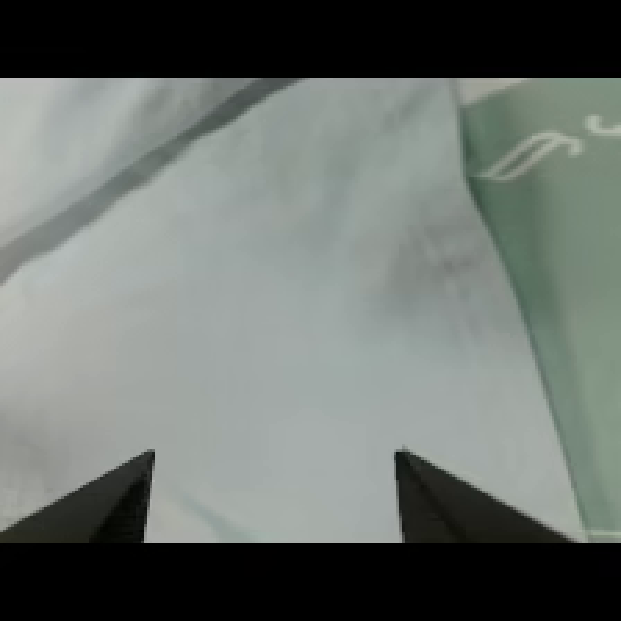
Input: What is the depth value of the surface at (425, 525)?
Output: The camera is 17.0 cm from the surface at (425, 525).
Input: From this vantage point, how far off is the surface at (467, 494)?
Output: It's 15.8 cm away.
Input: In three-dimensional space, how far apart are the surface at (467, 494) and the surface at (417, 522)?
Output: Around 2.3 cm, point to point.
